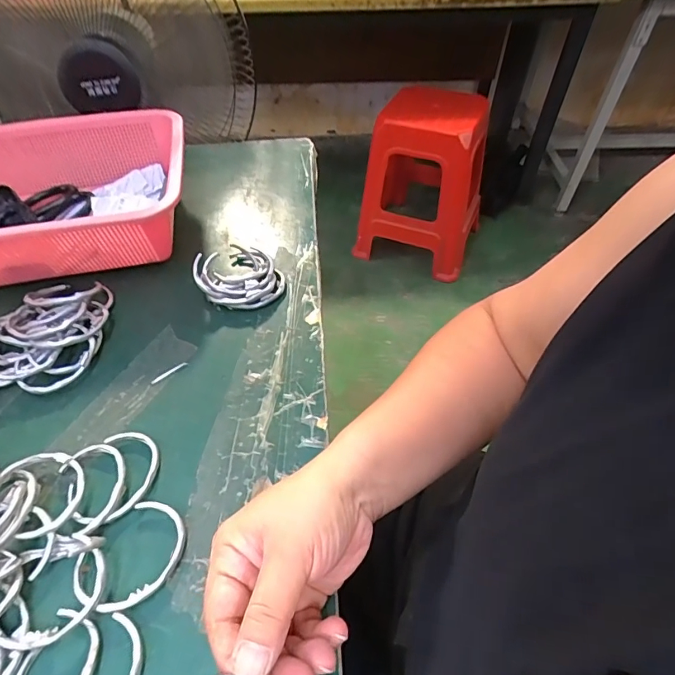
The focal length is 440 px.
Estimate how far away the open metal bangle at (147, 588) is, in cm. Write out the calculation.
Endpoints: (162, 503), (120, 611)
Real span ≈ 7.4 cm
Span in pixels = √((162 − 120)² + (611 − 503)²) = 116 px
Distance = focal length × real span ÷ span in pixels = 440 × 7.4 ÷ 116 = 28.1 cm
